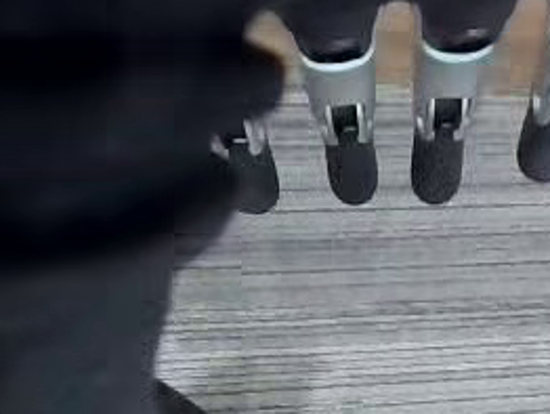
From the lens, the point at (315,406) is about 545 millimetres away.
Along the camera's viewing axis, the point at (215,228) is 81 millimetres out.
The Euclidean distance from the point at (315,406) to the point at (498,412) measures 160 millimetres.
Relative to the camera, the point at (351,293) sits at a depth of 582 millimetres.
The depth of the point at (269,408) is 545 millimetres.
